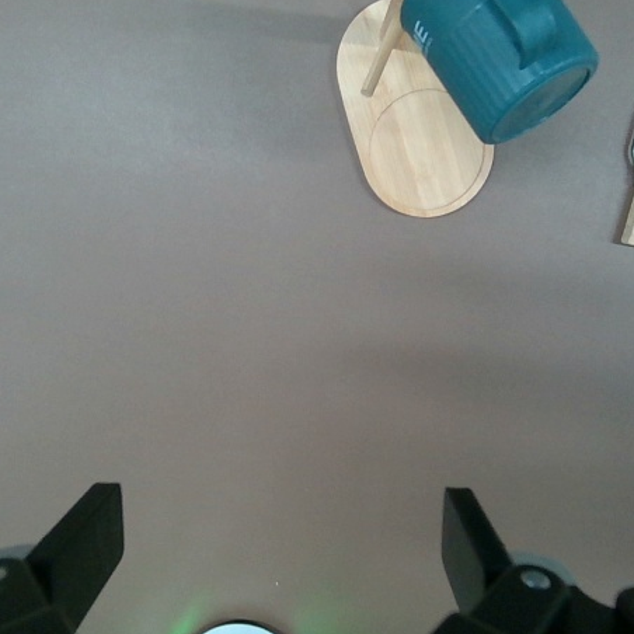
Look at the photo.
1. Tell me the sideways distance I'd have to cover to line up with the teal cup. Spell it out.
right: eleven centimetres
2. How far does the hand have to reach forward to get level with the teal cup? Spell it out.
fifteen centimetres
